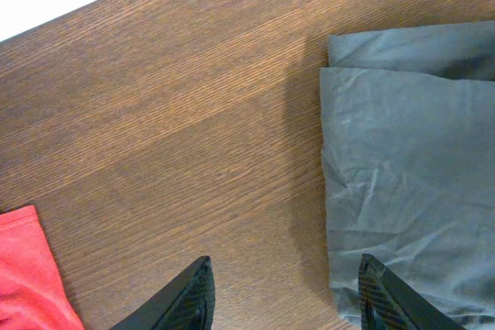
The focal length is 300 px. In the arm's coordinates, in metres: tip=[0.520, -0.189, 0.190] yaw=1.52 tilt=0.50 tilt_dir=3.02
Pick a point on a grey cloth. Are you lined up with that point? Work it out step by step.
Grey cloth: pixel (447, 101)
Spot straight below the gripper: (279, 208)
Error right in the image ≈ 0.143 m
Error up in the image ≈ 0.098 m
Image right, in the arm's axes = (cos(yaw), sin(yaw)) = (cos(1.52), sin(1.52)) = (0.051, 0.999)
Image up, in the arm's axes = (-sin(yaw), cos(yaw)) = (-0.999, 0.051)
Move = error right × image right + error up × image up = 0.143 × (0.051, 0.999) + 0.098 × (-0.999, 0.051) = (-0.091, 0.148) m
New position = tip + move = (0.520, -0.189) + (-0.091, 0.148) = (0.429, -0.041) m
Length of the move = √((-0.091)² + 0.148²) = 0.174 m
Lined up (within 0.02 m)? 0.174 ≥ 0.02, so no
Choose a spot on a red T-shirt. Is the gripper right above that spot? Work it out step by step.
Red T-shirt: pixel (32, 305)
Spot straight below the gripper: (279, 208)
Error right in the image ≈ -0.223 m
Error up in the image ≈ -0.087 m
Image right, in the arm's axes = (cos(yaw), sin(yaw)) = (cos(1.52), sin(1.52)) = (0.051, 0.999)
Image up, in the arm's axes = (-sin(yaw), cos(yaw)) = (-0.999, 0.051)
Move = error right × image right + error up × image up = -0.223 × (0.051, 0.999) + (-0.087) × (-0.999, 0.051) = (0.076, -0.227) m
New position = tip + move = (0.520, -0.189) + (0.076, -0.227) = (0.596, -0.416) m
Length of the move = √(0.076² + (-0.227)²) = 0.239 m
Lined up (within 0.02 m)? 0.239 ≥ 0.02, so no
